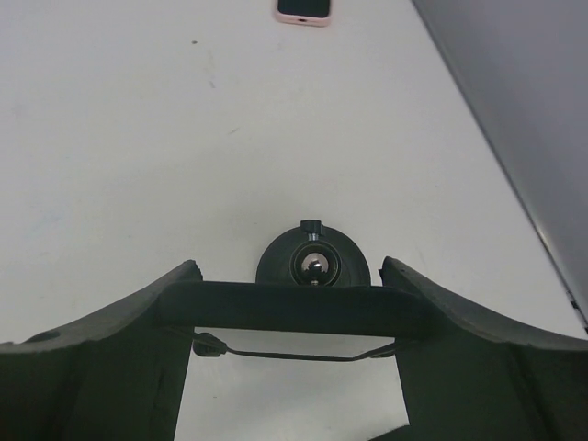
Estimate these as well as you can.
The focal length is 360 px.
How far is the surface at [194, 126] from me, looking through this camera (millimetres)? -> about 408 mm
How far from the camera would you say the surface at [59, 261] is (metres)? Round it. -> about 0.36 m
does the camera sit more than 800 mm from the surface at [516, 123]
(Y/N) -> N
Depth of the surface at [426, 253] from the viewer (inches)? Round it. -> about 15 in
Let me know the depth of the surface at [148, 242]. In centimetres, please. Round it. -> about 37 cm
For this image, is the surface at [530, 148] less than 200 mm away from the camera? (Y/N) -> N
